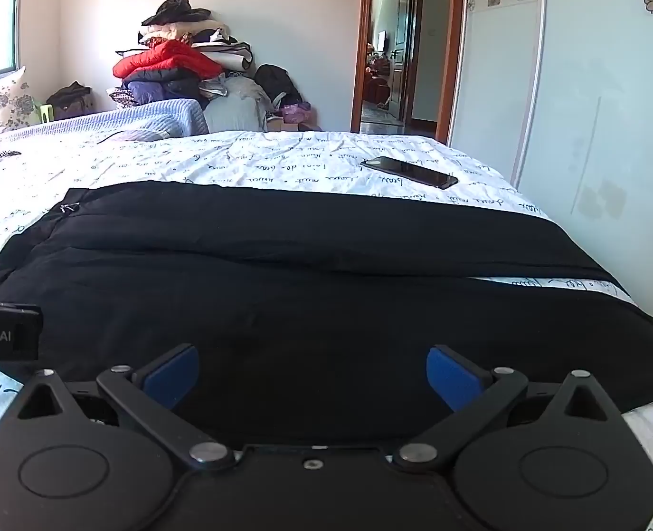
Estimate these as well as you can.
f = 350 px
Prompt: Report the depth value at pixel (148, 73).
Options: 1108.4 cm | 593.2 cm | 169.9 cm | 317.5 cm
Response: 169.9 cm

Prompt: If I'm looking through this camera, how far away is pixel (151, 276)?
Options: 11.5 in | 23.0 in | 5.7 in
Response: 11.5 in

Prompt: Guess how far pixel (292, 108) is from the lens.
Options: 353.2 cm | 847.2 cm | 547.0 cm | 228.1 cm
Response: 228.1 cm

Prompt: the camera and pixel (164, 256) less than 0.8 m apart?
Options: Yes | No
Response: Yes

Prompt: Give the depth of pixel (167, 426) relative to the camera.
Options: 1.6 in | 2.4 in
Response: 2.4 in

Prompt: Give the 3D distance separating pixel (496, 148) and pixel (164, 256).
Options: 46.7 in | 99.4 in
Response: 46.7 in

